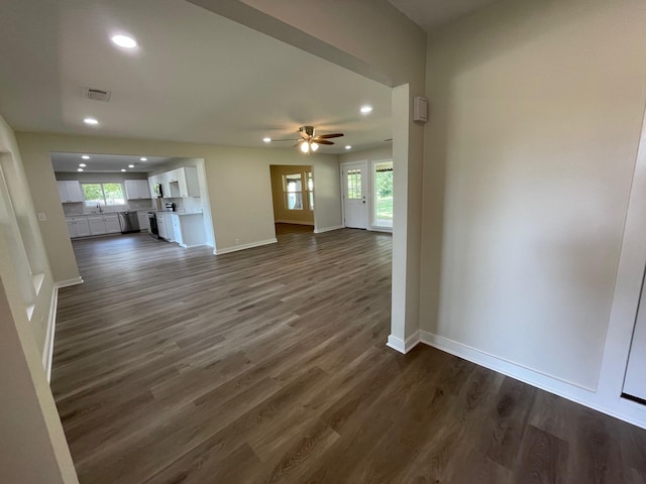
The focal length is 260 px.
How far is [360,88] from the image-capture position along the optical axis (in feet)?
9.34

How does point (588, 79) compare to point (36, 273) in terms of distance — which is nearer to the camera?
point (588, 79)

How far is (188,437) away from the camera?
1574 millimetres

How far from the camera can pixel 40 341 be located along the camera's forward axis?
7.36 feet

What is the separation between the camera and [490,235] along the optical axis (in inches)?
75.2

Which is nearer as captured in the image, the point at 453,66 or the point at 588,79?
the point at 588,79

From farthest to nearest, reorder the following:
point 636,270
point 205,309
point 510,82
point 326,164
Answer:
1. point 326,164
2. point 205,309
3. point 510,82
4. point 636,270

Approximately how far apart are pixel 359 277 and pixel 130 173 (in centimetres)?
1082

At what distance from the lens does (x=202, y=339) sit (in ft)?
8.55

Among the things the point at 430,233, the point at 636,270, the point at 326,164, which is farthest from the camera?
the point at 326,164

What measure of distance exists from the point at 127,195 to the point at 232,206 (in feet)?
22.4

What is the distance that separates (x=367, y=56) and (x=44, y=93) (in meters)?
3.16

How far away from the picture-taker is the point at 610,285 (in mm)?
1512

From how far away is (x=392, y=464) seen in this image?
54.2 inches

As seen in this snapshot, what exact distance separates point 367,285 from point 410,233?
5.82 feet

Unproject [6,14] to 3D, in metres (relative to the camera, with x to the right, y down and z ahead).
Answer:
(-1.76, -1.27, 1.47)

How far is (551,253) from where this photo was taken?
1674mm

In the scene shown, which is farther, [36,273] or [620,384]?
[36,273]

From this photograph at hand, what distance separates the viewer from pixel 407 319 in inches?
89.1

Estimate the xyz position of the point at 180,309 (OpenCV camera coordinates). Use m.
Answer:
(-1.78, 0.83, 3.29)

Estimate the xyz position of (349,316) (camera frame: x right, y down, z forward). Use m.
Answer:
(0.30, 0.82, 2.93)

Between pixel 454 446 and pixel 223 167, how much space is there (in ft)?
20.2

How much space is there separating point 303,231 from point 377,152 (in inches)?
131
